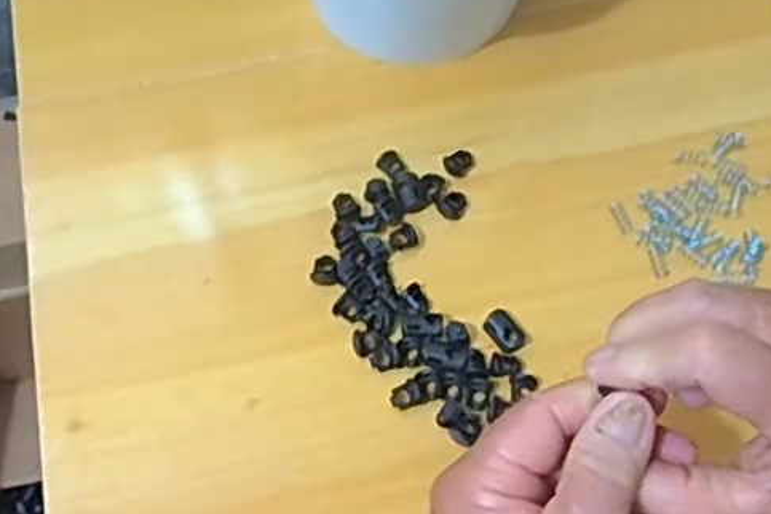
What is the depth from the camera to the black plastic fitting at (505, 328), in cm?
41.9
